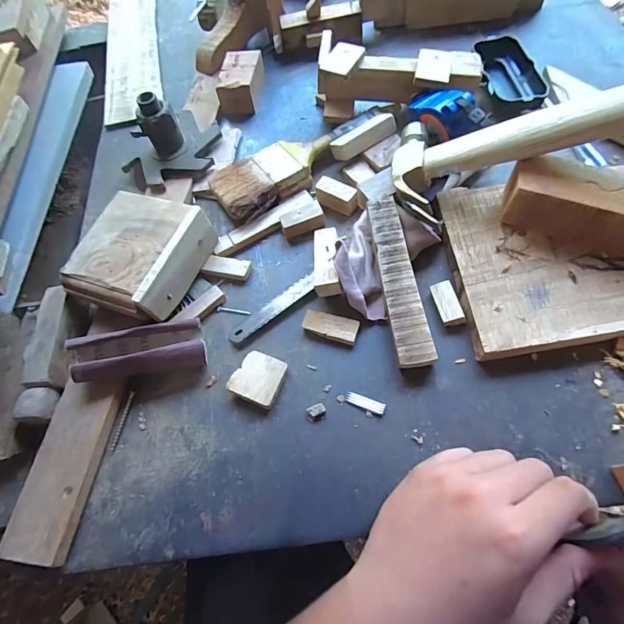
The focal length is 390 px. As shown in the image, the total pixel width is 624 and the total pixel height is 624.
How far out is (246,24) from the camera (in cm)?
48.2

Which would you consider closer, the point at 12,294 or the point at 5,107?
the point at 12,294

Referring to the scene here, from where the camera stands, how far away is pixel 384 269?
0.31 m

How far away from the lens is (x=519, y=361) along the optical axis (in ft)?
0.98

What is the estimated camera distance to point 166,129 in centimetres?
39.6

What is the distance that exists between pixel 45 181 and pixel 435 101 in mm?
441

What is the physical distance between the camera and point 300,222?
36.1 cm

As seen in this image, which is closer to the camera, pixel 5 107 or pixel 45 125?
pixel 5 107

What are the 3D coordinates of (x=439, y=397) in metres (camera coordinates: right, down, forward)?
(0.097, 0.065, 0.294)

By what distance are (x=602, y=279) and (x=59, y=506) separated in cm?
43.8

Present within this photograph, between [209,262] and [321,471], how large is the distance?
20.7cm

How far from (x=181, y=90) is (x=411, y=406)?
1.563 feet

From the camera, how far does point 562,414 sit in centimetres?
27.8

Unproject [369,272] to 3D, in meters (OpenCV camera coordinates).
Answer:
(0.048, -0.034, 0.327)

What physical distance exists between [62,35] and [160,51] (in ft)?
0.62

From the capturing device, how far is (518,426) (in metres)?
0.28

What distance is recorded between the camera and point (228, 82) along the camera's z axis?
43.9 cm

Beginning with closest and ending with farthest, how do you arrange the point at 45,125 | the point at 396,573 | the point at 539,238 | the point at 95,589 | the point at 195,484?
the point at 396,573 < the point at 195,484 < the point at 539,238 < the point at 45,125 < the point at 95,589

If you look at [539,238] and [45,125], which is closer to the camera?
[539,238]

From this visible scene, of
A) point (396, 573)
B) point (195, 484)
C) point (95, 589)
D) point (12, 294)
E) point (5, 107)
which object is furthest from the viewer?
point (95, 589)

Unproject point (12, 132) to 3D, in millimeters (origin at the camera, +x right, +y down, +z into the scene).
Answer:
(-342, -205, 439)

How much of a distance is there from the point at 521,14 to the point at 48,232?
0.67 m

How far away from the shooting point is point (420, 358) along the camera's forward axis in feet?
0.95
